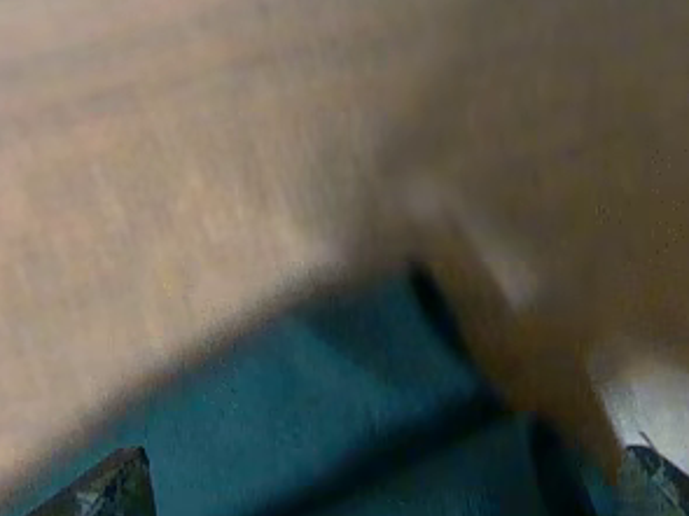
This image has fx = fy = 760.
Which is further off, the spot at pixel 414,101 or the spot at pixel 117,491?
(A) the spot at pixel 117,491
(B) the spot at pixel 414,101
(B)
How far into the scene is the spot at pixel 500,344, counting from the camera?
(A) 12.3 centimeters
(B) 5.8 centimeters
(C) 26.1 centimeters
(A)
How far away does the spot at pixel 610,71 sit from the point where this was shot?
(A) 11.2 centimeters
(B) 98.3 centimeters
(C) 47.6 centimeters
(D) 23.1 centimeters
(A)
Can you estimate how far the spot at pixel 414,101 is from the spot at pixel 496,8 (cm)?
2.0 centimeters.
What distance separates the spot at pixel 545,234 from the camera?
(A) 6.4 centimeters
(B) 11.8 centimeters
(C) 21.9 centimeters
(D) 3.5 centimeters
(B)
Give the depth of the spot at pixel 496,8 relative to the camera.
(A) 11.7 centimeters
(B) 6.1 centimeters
(A)
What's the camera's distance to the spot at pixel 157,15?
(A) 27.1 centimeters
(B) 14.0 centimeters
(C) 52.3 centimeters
(B)
